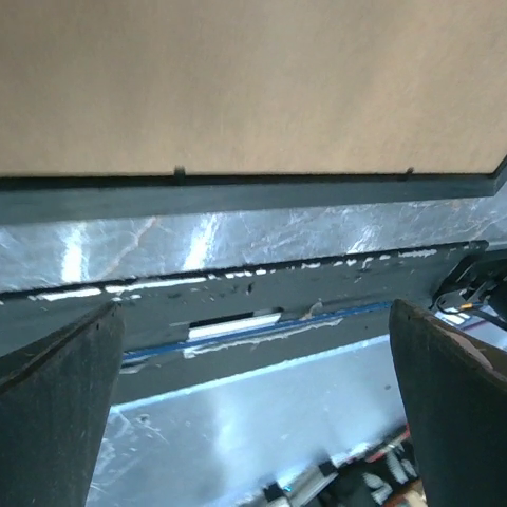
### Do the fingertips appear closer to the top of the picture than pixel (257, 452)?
yes

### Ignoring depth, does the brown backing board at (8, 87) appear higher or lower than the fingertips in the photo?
higher

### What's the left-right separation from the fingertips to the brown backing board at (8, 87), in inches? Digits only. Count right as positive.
-2.8

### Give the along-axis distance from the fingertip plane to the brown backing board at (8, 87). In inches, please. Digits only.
1.6

